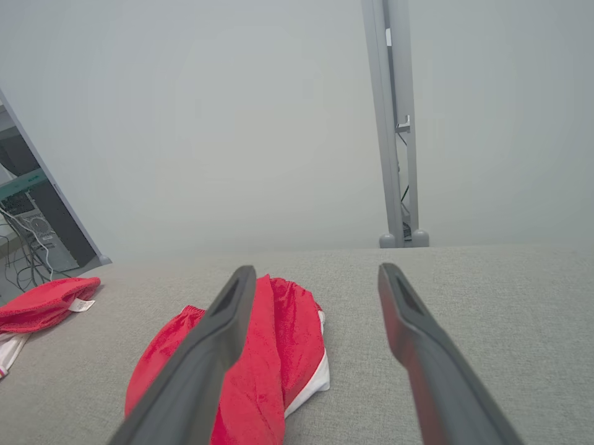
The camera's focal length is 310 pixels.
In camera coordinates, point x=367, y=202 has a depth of 707 mm.
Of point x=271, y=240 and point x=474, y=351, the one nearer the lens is point x=474, y=351.
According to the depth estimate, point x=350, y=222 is 743 mm from the camera.
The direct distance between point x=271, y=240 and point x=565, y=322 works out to 666 mm.
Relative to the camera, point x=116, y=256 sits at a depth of 1055 mm.
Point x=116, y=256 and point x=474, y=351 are 1115 mm apart.
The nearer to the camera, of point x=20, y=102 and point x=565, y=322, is point x=565, y=322.
